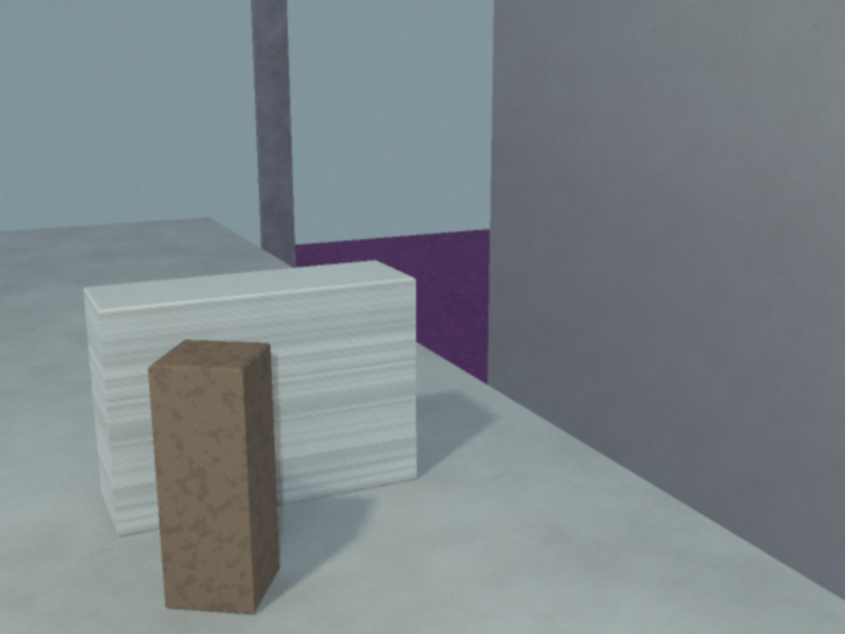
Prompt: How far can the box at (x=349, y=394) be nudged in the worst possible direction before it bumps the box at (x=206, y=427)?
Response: 3.1cm

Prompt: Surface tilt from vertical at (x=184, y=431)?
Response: 0°

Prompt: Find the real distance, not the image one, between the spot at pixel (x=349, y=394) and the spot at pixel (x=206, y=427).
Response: 9.5cm

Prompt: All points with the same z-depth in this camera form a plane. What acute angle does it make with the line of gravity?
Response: 15°

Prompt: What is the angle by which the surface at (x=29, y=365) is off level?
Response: 0°

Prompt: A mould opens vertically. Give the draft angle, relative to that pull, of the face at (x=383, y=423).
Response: 0°

